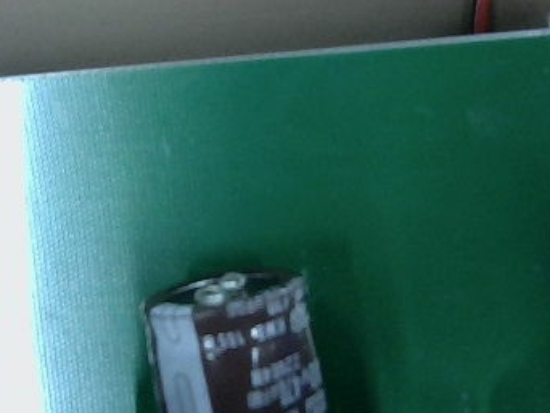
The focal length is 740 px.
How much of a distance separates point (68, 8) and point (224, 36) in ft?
0.155

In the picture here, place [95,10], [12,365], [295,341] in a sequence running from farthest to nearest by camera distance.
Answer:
[95,10], [12,365], [295,341]

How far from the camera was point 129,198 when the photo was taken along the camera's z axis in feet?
0.512

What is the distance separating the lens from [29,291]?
0.160 meters

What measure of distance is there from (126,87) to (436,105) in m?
0.064

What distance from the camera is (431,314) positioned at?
0.508ft

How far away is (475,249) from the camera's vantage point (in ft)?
0.501

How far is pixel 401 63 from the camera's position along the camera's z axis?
14.8cm

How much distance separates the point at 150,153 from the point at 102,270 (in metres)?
0.027

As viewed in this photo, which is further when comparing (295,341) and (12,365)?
(12,365)

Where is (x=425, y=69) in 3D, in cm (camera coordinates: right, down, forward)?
(3.0, -2.7, 14.8)

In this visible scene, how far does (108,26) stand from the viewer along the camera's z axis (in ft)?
0.707

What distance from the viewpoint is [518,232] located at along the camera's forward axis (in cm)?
15.2

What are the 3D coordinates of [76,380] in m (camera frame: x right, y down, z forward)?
(-0.043, 0.038, 0.162)

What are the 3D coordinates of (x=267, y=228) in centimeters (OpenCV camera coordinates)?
(-0.2, 0.5, 15.5)

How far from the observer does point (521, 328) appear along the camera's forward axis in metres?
0.154

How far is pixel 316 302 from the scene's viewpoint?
0.513ft

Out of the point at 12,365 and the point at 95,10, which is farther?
the point at 95,10

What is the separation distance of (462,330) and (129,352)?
0.070 metres

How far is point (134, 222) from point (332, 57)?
0.176 ft

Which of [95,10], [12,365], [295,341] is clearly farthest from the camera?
[95,10]

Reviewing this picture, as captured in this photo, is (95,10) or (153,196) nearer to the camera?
(153,196)

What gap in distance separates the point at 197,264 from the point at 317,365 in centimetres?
3.3
